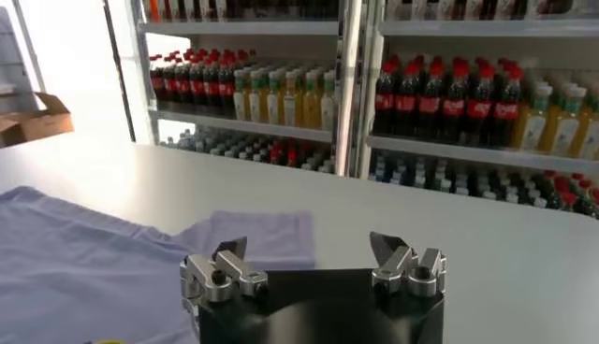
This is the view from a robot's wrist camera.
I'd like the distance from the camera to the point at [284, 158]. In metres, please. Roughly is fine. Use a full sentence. The point at [284, 158] sits 1.26 m from the camera.
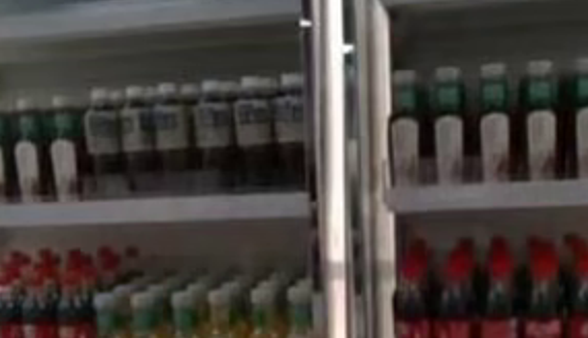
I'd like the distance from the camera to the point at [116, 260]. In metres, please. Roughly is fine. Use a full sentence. The point at [116, 260] sits 1.41 m from the camera.
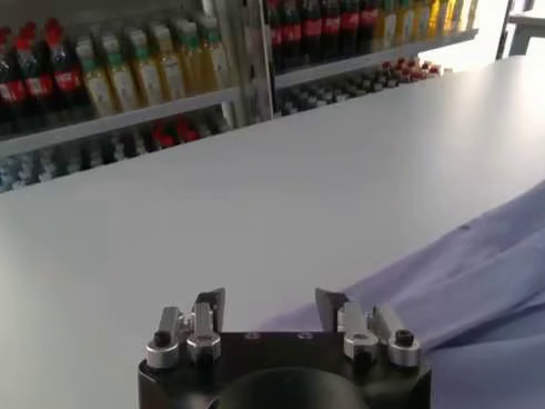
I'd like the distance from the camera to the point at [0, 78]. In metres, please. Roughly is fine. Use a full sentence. The point at [0, 78] sits 0.88 m from the camera.
